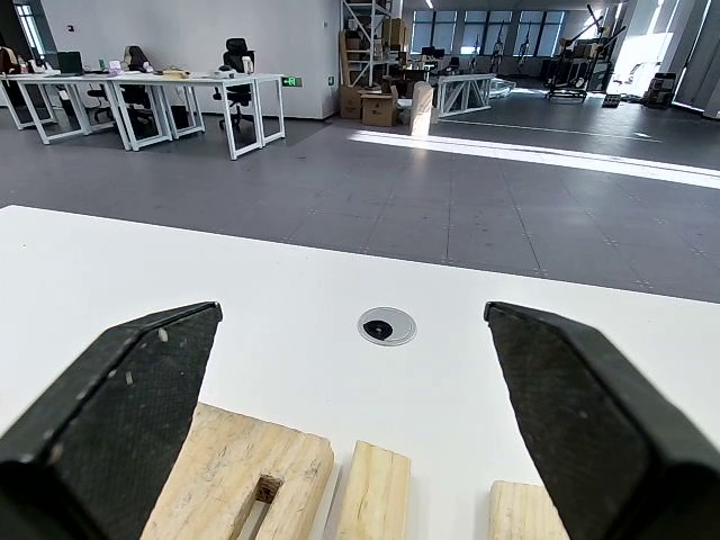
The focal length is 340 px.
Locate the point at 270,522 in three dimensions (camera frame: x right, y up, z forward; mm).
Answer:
(-43, -115, 171)

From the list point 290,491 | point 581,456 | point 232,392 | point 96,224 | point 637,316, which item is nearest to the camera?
point 581,456

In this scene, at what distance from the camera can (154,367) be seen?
6.9 centimetres

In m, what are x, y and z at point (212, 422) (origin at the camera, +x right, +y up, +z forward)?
(-0.092, -0.083, 0.219)

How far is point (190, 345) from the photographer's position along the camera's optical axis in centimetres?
8.3

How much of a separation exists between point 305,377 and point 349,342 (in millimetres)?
55

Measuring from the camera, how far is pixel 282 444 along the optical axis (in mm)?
205

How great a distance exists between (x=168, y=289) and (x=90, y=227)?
0.793ft

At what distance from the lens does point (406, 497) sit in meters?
0.186

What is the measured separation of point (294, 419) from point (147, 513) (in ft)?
0.628

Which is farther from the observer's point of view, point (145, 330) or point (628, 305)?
point (628, 305)

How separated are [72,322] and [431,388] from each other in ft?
1.136

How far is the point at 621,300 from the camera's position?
14.54 inches

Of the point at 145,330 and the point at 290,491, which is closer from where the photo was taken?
the point at 145,330

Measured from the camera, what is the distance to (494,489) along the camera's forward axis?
0.640 feet

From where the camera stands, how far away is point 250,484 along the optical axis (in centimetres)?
18.6

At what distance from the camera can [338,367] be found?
0.292m

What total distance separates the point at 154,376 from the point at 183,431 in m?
0.019

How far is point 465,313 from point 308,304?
0.535ft

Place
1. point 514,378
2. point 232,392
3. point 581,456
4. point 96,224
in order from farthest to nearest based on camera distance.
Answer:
point 96,224, point 232,392, point 514,378, point 581,456

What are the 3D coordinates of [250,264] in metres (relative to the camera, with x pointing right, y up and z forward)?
(-0.131, 0.034, 0.424)

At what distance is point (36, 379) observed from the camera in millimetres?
275

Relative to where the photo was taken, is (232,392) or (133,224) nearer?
(232,392)
